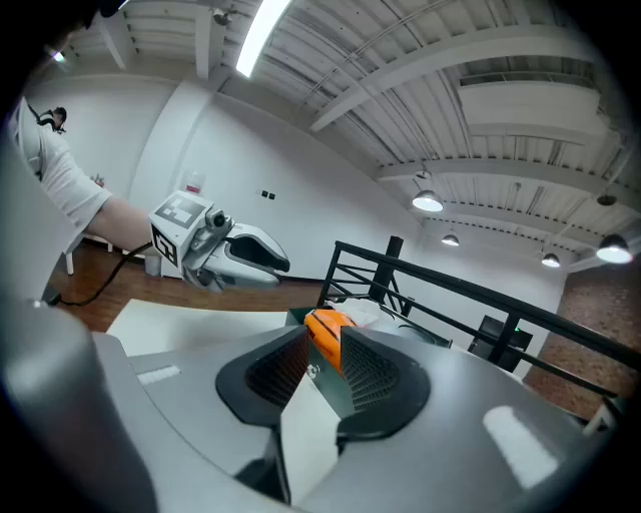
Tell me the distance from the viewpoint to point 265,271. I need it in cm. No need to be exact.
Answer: 16 centimetres
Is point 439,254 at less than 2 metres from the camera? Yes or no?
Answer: No
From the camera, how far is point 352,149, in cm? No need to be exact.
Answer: 267 centimetres
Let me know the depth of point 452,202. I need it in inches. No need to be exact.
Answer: 127 inches
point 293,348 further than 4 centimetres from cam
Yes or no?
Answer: Yes
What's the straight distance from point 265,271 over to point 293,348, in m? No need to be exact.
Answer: 0.09 metres
